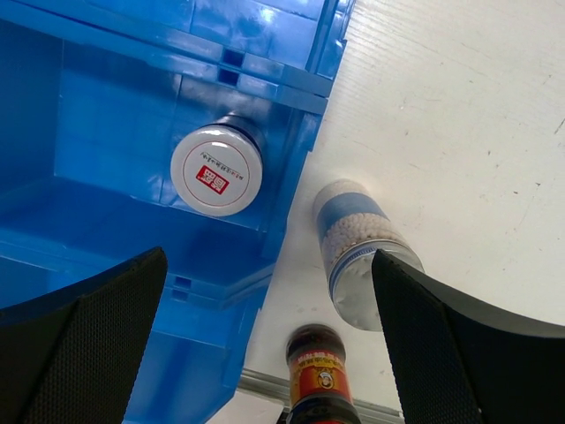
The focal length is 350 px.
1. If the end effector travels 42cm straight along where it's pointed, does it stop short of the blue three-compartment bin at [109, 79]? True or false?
false
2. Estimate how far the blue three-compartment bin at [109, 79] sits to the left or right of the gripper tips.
14.7cm left
